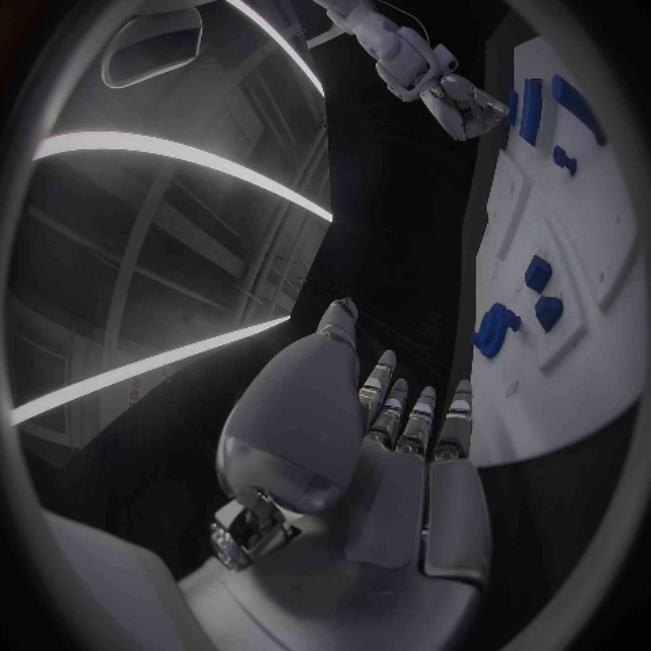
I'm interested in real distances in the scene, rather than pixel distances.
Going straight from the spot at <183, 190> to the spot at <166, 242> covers 52.8 cm.
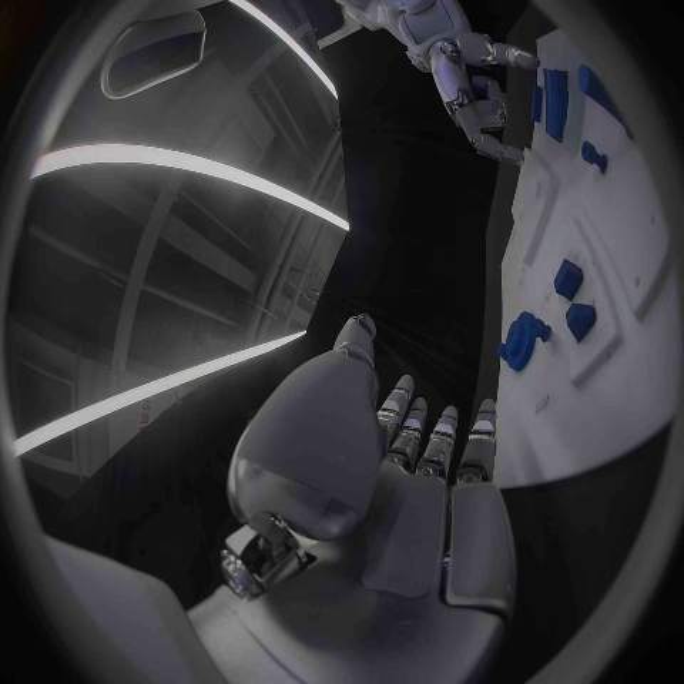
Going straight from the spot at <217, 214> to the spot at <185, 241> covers 50.6 cm.
